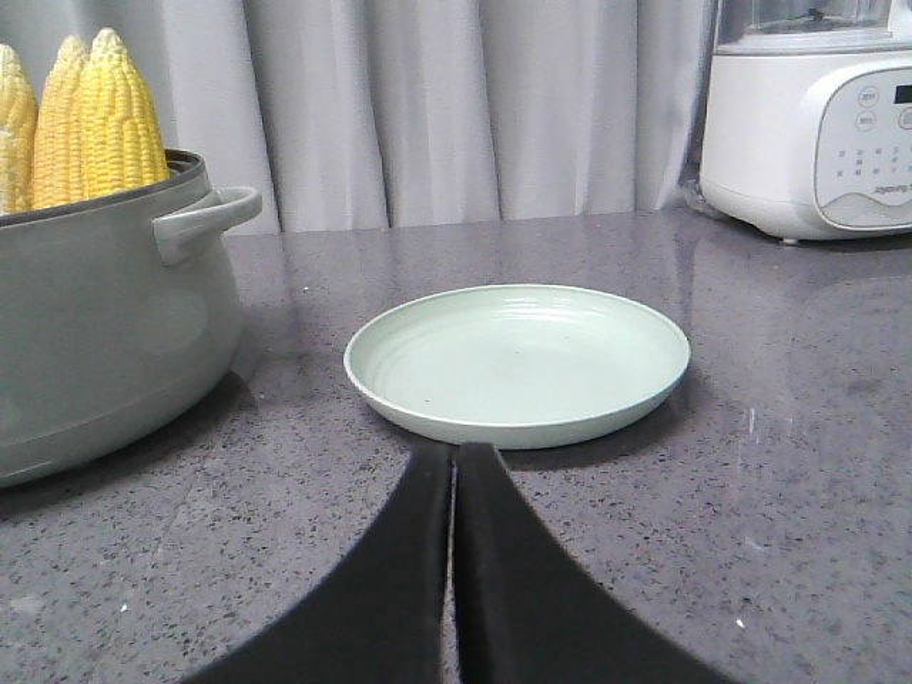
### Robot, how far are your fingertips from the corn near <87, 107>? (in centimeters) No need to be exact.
~39 centimeters.

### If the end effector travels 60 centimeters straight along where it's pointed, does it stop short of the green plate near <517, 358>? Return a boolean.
False

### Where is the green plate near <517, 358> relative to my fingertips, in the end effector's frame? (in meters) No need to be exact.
Right by 0.04 meters, down by 0.11 meters and forward by 0.30 meters.

